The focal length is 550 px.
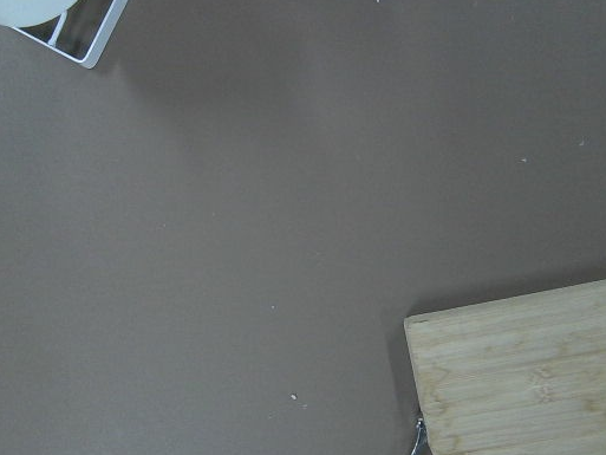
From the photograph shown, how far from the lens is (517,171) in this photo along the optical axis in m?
0.346

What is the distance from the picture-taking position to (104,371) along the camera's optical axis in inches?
14.01

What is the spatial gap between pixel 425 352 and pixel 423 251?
63 millimetres

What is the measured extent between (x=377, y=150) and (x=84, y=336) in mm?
226

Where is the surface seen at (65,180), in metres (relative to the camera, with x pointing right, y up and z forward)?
(-0.156, 0.031, 0.356)

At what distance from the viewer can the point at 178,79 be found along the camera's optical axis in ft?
1.157

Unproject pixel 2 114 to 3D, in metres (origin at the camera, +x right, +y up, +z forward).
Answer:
(-0.198, 0.075, 0.357)

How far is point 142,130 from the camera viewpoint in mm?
354

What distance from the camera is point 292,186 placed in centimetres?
35.1

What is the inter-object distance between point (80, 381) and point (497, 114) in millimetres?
318

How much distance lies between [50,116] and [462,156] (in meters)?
0.266

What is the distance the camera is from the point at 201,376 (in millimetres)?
354

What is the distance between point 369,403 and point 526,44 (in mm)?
244

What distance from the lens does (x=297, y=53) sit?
1.149ft

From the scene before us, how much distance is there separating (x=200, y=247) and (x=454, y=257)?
161 millimetres

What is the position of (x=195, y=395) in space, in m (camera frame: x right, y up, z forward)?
(-0.070, -0.110, 0.354)

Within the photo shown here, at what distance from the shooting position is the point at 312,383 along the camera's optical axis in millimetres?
351

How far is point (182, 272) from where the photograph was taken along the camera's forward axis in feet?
1.160
